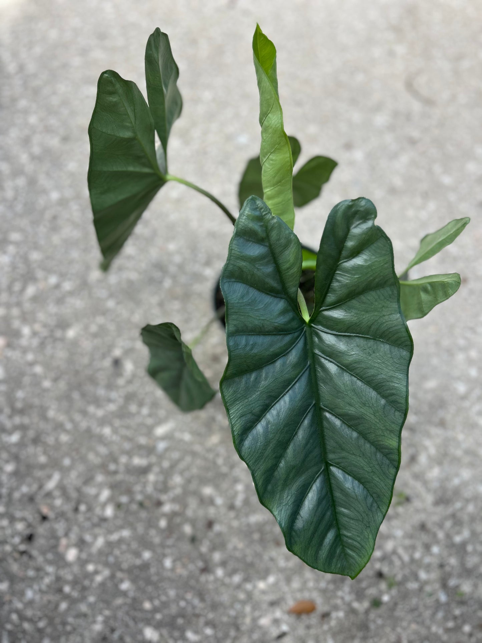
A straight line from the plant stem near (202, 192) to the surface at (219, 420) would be 30.2 cm long.
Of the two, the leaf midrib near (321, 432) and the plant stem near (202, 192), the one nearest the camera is the leaf midrib.
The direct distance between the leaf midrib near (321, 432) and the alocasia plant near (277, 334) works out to 7.9 cm.
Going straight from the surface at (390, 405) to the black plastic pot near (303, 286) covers 20.1 cm.
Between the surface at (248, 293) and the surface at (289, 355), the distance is 6.0 cm.
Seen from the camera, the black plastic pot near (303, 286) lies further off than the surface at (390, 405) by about 17.1 cm.
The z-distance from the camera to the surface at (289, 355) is 60.4 cm.
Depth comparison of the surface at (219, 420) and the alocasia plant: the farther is the surface at (219, 420).
